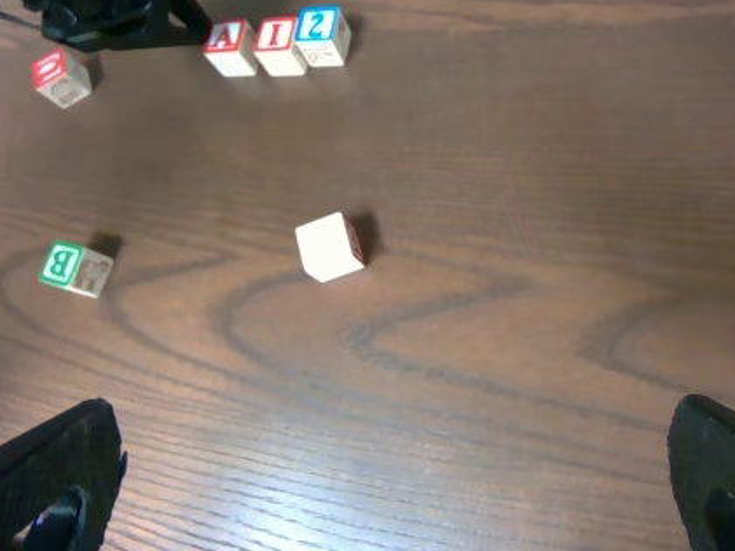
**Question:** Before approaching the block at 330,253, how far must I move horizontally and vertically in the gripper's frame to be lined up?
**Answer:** left by 3.5cm, down by 8.1cm

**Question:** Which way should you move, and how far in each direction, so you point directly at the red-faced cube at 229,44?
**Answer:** left by 11.7cm, up by 2.6cm

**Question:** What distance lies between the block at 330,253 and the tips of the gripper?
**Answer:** approx. 24.9cm

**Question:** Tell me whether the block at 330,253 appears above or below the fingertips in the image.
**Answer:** above

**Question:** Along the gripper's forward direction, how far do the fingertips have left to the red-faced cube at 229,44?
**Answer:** approx. 36.1cm

